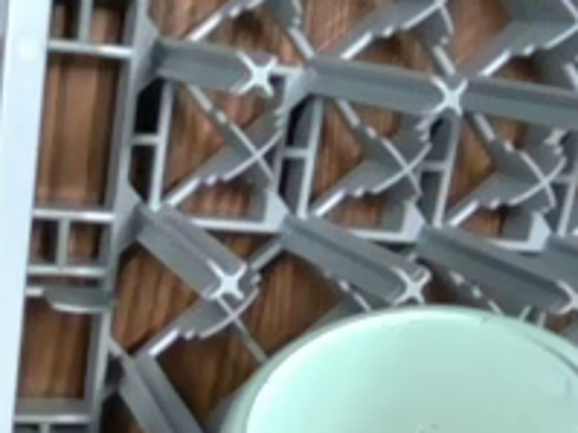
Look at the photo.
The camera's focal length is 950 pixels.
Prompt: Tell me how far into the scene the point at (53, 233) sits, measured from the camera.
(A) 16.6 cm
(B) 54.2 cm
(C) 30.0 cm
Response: C

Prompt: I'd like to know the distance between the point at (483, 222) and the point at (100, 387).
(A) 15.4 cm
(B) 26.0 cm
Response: A

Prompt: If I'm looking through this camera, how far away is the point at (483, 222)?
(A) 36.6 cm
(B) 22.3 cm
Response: A

